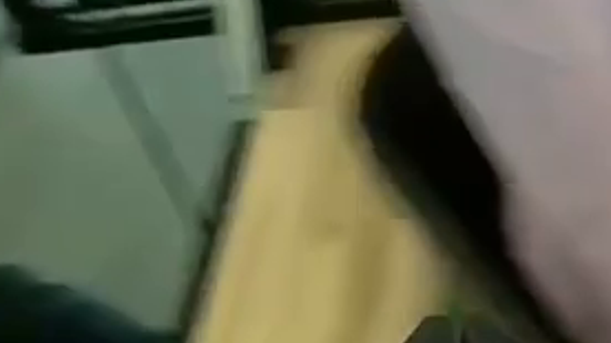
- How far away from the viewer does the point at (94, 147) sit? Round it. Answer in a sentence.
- The point at (94, 147) sits about 187 centimetres away.
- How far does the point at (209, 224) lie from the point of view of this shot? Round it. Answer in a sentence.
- The depth is 55 centimetres.
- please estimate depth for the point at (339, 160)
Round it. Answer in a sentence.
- Its depth is about 54 centimetres.
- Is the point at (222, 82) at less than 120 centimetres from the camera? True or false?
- true
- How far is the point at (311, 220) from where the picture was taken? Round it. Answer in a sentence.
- I'd estimate 52 centimetres.
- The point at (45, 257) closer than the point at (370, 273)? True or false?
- false
